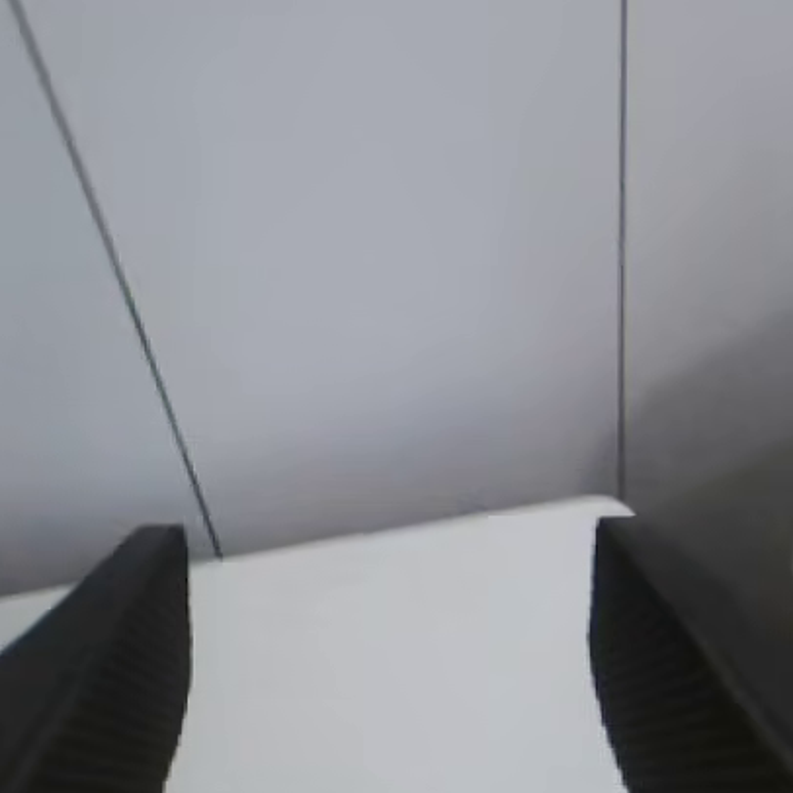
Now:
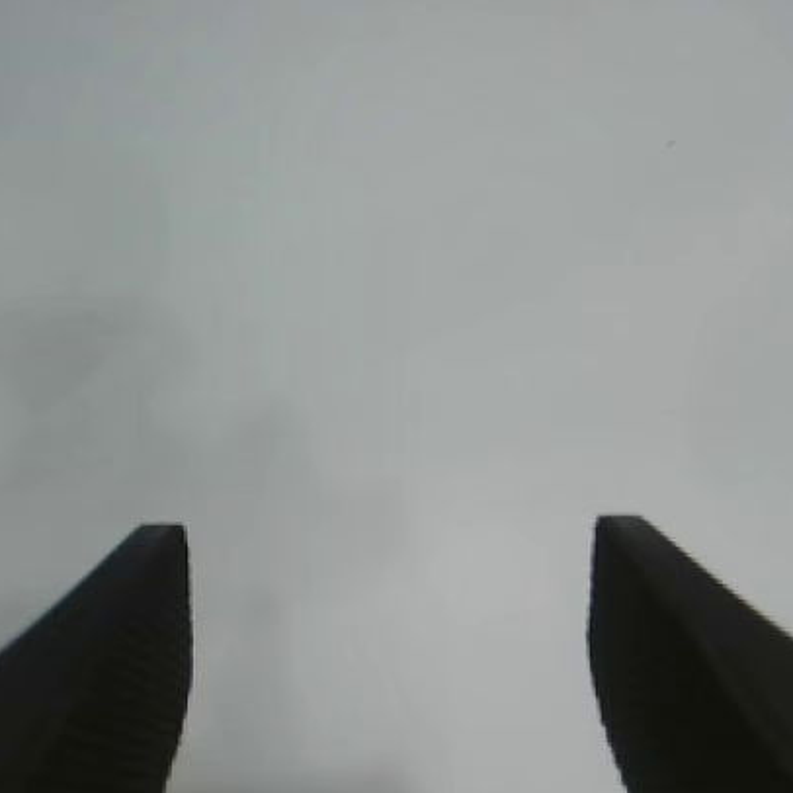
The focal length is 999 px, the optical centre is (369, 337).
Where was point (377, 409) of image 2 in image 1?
out of view
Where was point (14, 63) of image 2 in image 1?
hidden
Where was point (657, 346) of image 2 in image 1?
out of view
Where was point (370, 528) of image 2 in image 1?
out of view
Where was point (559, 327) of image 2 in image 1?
out of view
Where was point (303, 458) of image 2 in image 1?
out of view
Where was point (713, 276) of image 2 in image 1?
out of view
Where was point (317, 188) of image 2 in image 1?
out of view
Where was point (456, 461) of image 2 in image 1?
out of view
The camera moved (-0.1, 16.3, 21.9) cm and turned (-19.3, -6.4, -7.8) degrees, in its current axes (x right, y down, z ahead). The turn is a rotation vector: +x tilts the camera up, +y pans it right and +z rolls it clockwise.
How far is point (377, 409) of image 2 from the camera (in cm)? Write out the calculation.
In image 1: out of view, so can't triangulate
Depth ≈ 41.8 cm
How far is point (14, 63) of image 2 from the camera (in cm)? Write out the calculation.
In image 1: hidden, so can't triangulate
Depth ≈ 59.5 cm
